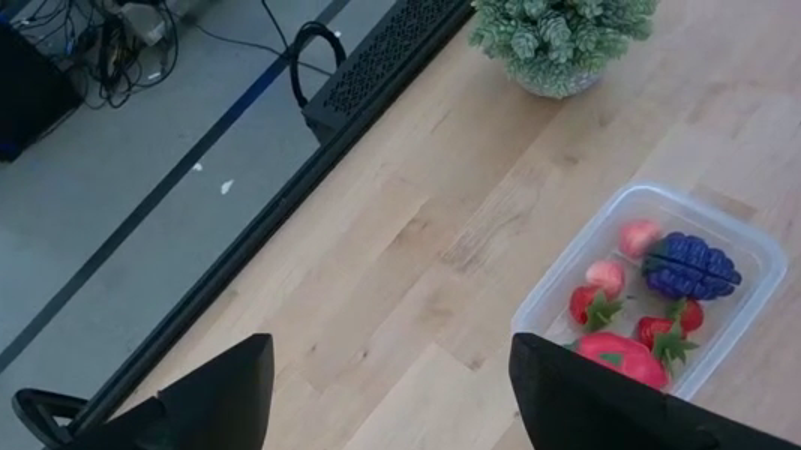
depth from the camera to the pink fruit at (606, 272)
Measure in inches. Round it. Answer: roughly 15 inches
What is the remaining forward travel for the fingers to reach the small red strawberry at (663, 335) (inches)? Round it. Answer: roughly 9 inches
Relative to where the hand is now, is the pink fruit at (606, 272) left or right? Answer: right
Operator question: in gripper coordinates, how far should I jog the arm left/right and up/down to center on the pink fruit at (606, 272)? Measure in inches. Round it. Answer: right: 8 inches, down: 3 inches
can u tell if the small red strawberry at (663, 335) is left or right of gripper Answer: right
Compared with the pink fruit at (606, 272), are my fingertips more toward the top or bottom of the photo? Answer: bottom
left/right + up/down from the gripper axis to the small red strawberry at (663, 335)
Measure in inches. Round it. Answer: right: 8 inches, down: 4 inches
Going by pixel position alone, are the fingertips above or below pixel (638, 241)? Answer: below
